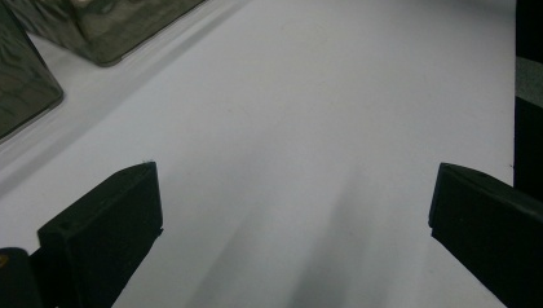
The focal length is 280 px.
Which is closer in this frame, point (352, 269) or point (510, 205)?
point (510, 205)

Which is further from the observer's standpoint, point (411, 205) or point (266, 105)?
point (266, 105)

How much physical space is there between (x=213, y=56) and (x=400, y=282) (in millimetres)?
187

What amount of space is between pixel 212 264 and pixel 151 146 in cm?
7.7

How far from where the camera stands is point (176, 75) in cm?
19.6

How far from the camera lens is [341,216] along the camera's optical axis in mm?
144

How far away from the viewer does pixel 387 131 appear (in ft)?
0.59

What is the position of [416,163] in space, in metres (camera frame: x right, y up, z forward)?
(0.087, -0.006, 0.168)

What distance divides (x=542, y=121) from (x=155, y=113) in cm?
38.1

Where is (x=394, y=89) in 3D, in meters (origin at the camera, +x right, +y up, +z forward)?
(0.090, 0.047, 0.205)

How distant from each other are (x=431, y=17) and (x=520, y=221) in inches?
10.92

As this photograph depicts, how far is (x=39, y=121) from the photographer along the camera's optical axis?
0.541 ft

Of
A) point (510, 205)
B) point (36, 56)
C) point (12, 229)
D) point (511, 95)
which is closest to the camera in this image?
point (510, 205)

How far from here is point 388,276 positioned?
0.13 m

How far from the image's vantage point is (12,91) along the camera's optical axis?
148 mm

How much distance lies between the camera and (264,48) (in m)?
0.22

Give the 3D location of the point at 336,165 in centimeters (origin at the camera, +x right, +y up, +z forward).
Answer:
(3.8, -0.6, 16.3)

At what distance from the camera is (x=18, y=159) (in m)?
0.15

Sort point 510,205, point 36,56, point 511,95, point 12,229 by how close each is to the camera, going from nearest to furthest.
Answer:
point 510,205
point 12,229
point 36,56
point 511,95

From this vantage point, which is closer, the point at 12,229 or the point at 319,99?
the point at 12,229

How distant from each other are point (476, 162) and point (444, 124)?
0.03 metres

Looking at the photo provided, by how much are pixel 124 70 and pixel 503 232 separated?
0.22m

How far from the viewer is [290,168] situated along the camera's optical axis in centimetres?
15.9
